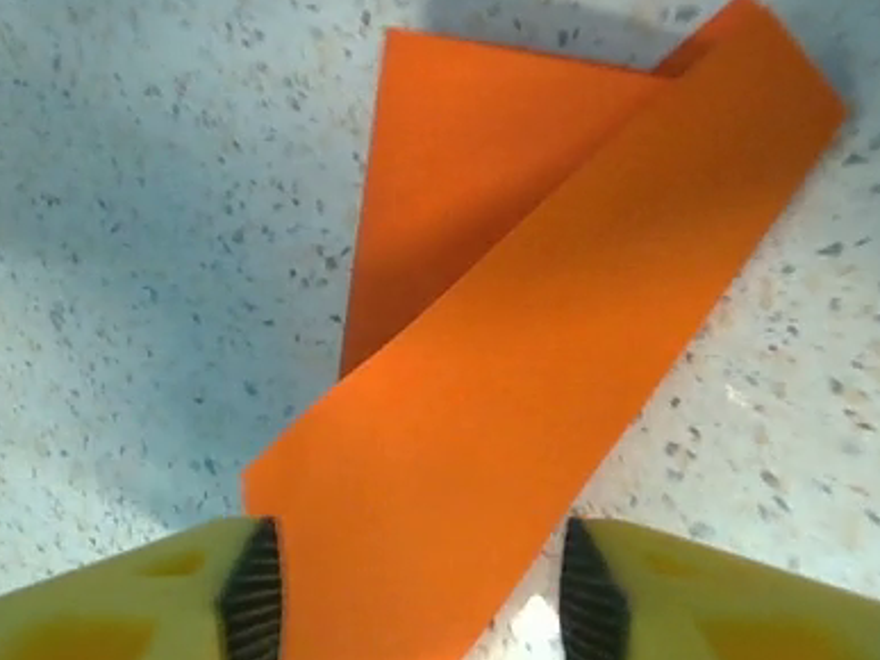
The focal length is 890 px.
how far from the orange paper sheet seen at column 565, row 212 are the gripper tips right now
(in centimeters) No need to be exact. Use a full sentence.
The distance from the fingertips to the orange paper sheet is 6 centimetres.
